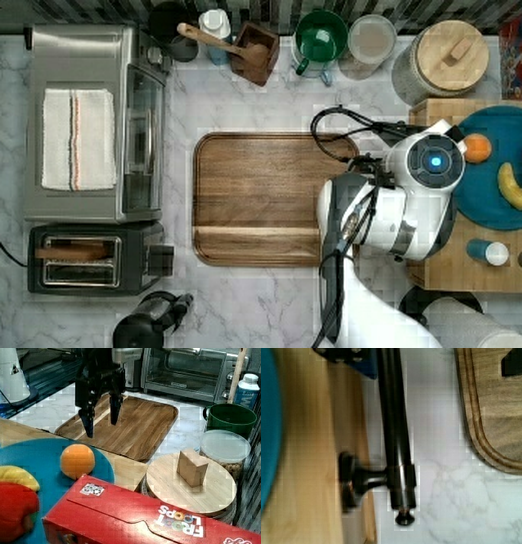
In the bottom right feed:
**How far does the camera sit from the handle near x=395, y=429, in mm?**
approximately 208 millimeters

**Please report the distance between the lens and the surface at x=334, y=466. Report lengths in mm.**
approximately 170 millimeters

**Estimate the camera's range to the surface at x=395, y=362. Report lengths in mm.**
approximately 211 millimeters

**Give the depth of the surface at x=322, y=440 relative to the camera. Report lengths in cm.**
approximately 17.1 centimeters

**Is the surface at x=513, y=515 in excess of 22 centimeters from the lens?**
yes

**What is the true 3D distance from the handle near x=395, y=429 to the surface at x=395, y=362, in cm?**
approximately 5.7 centimeters

